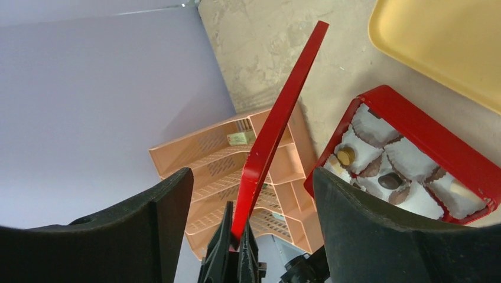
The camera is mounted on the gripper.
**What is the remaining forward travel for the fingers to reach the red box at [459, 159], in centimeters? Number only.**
8.9

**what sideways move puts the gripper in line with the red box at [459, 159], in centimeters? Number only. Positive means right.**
+23.8

